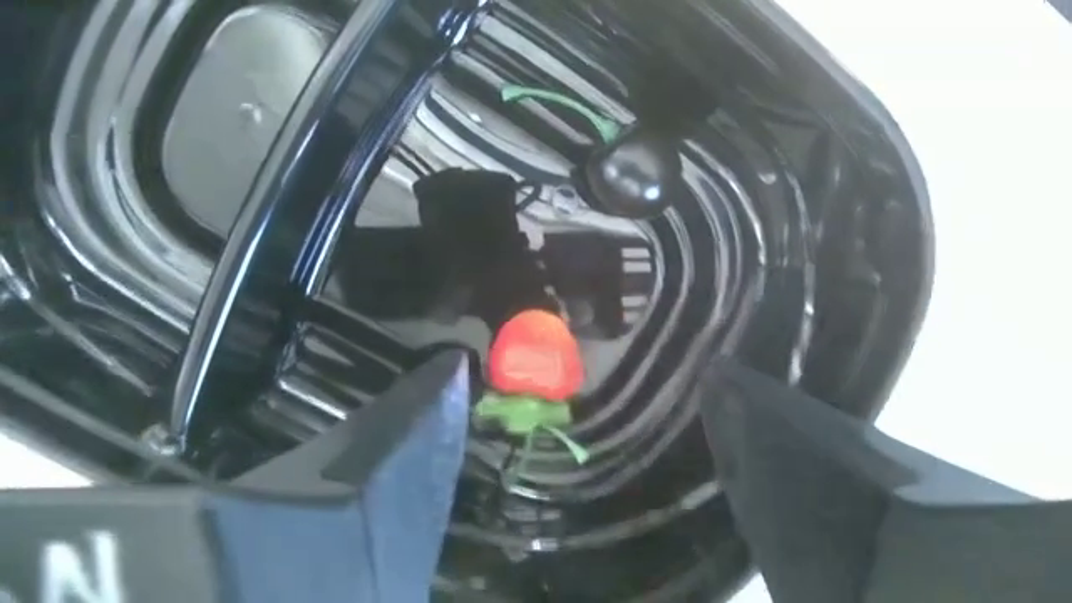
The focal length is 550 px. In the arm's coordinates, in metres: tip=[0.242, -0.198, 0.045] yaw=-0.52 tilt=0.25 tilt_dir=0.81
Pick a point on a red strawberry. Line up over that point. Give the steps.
Red strawberry: pixel (535, 355)
Spot straight below the gripper: (565, 351)
Offset right in the image: about -0.008 m
Offset up in the image: about -0.001 m
Image right, in the arm's axes = (cos(yaw), sin(yaw)) = (cos(-0.52), sin(-0.52)) = (0.868, -0.497)
Image up, in the arm's axes = (-sin(yaw), cos(yaw)) = (0.497, 0.868)
Move = offset right * image right + offset up * image up = -0.008 * (0.868, -0.497) + (-0.001) * (0.497, 0.868) = (-0.007, 0.003) m
Target = tip + move = (0.242, -0.198) + (-0.007, 0.003) = (0.235, -0.195) m
Length of the move = sqrt((-0.007)^2 + 0.003^2) = 0.008 m
Lined up already (within 0.02 m)? 0.008 < 0.02, so yes
